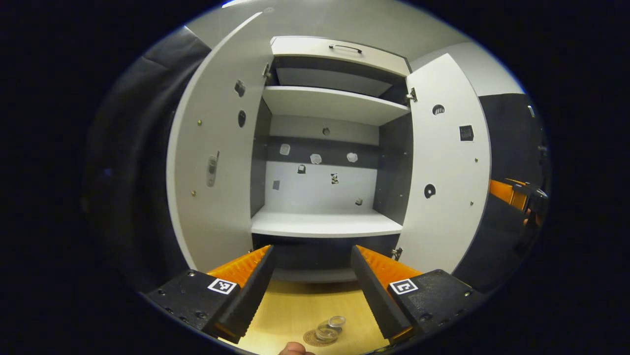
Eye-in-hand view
Depth comparison between pixel (409,266) and pixel (310,97): which is farther?

pixel (310,97)

Estimate how far pixel (192,125) lies from pixel (350,140) in the physical scene. (in centimetres)

58.7 cm

How big is the depth gap between pixel (322,125) and pixel (410,241) (centimetres)?

27.3 cm

is pixel (192,125) more distant from the lens than pixel (365,102)
Write 1 for yes and 0 for no.

0

Find the real distance, not the image one, between pixel (410,241) and pixel (365,102). (in centimetres)

47.0 cm

Report the depth value at pixel (350,140). (in centimetres)

62.0 cm

